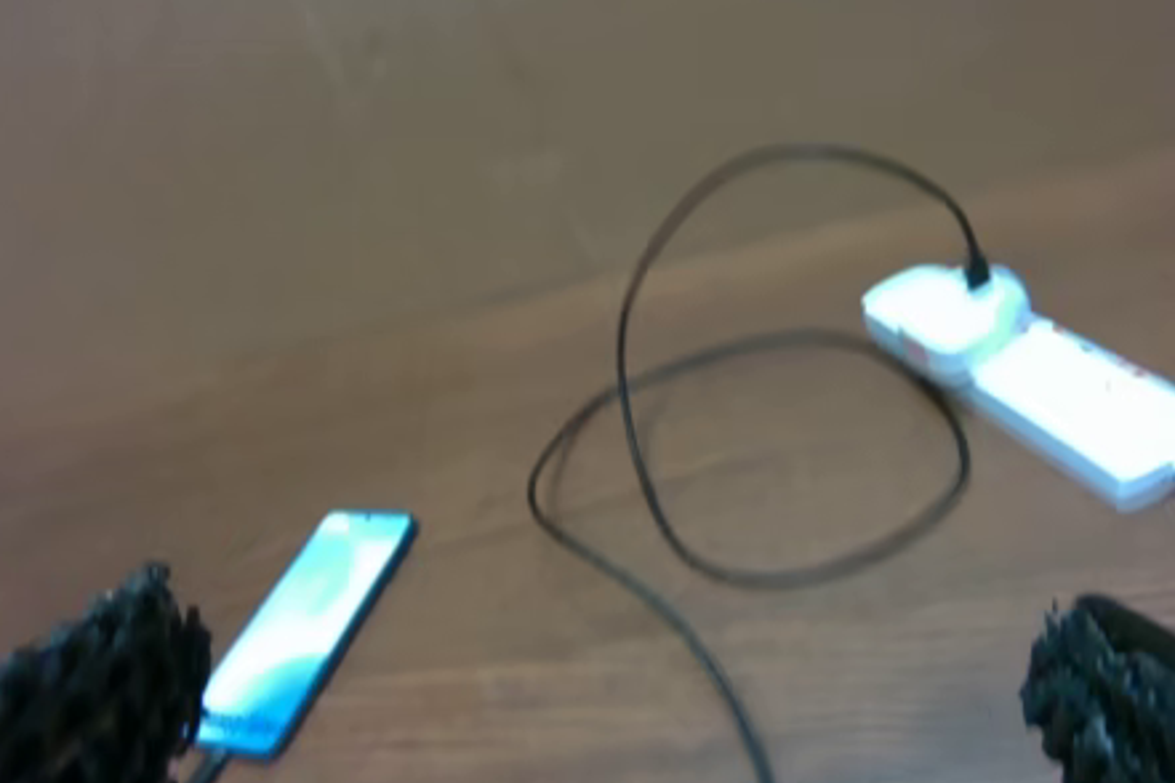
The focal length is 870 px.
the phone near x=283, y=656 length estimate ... 16 centimetres
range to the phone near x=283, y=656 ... 48 centimetres
